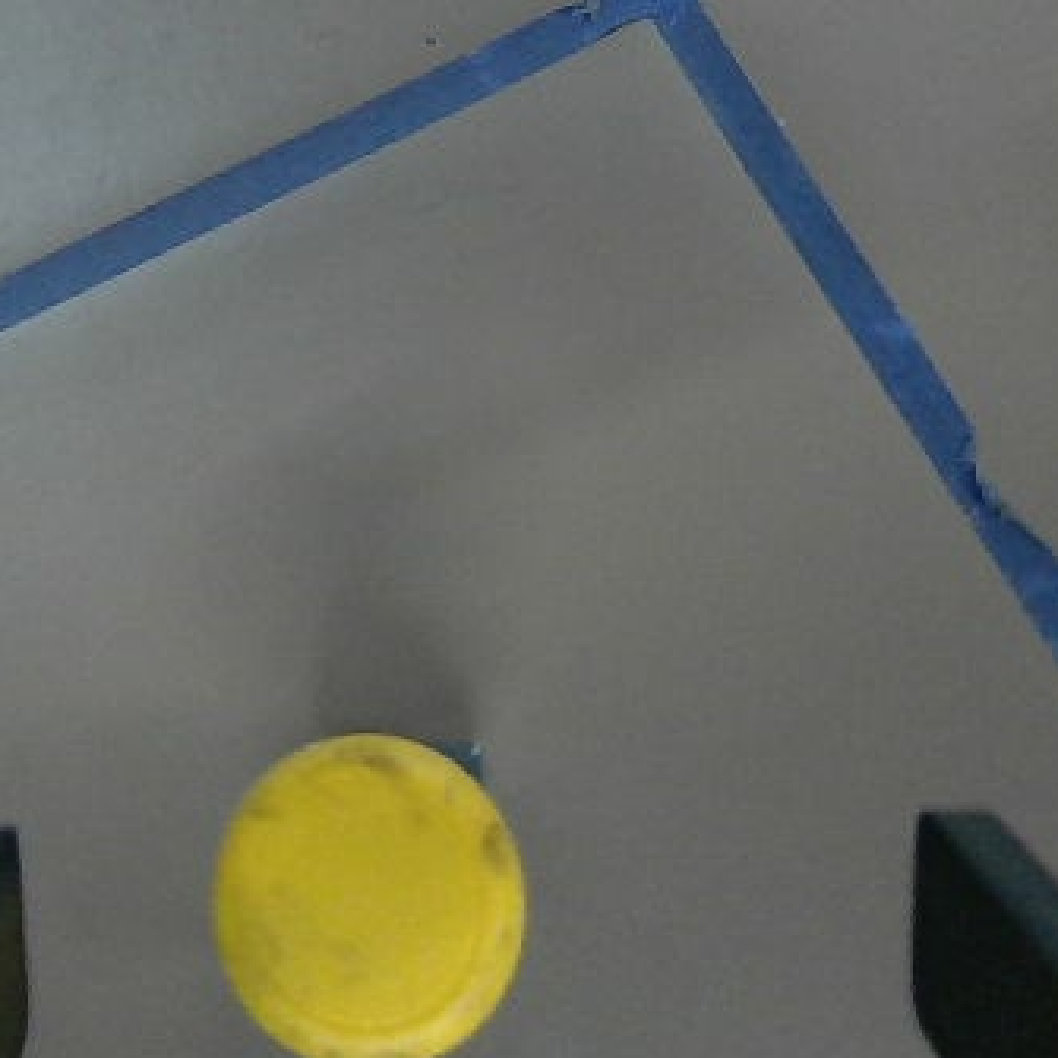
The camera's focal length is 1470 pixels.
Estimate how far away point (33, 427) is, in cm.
28.1
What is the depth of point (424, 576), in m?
0.267
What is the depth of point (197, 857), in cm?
25.8
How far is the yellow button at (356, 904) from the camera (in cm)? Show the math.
Actual size ~ 3.8 cm
Edges: (216, 904), (522, 904)
Size in pixels = 522 - 216 = 306 px
Depth = focal length * actual size / size in pixels = 1470 * 3.8 / 306 = 18.3 cm
